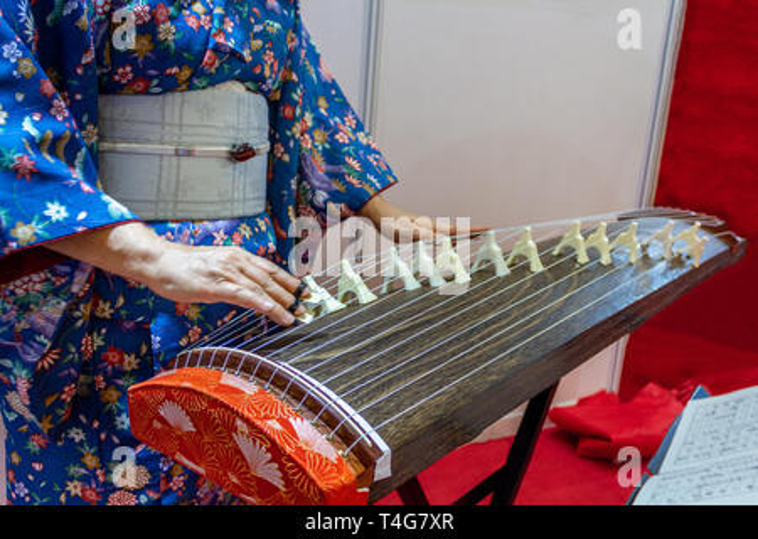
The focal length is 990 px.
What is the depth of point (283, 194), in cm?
163.4
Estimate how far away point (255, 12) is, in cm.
146.3
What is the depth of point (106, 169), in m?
1.393
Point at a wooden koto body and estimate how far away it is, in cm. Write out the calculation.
Position in the image: (462, 346)
Edges: (149, 442), (740, 250)
Size in the image = √((740 - 149)² + (442 - 250)²) = 621 px
Real size ≈ 83.6 cm
Distance = focal length · real size / size in the image = 990 · 83.6 / 621 = 133.3 cm
